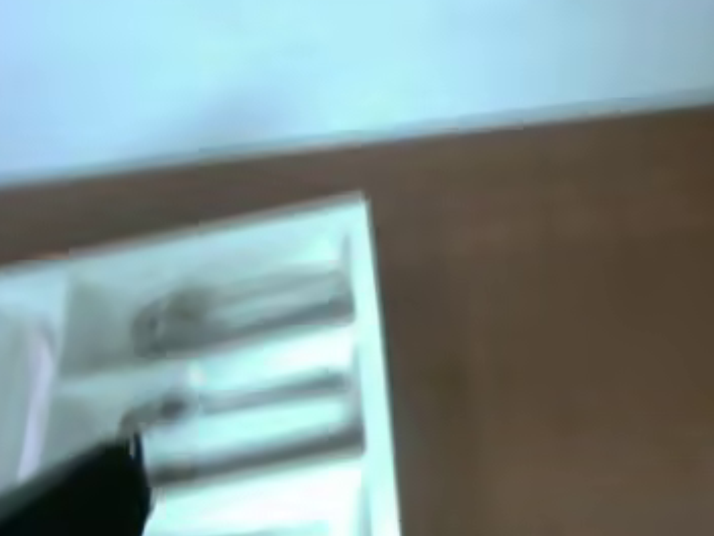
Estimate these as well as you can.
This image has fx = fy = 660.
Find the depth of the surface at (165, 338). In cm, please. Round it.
61 cm

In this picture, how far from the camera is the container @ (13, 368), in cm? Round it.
63 cm

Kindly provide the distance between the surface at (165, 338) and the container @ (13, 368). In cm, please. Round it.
14 cm

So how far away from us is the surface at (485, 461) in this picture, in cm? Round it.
49 cm

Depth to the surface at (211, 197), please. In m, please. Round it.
0.71 m

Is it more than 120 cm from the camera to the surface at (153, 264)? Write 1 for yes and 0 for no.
0

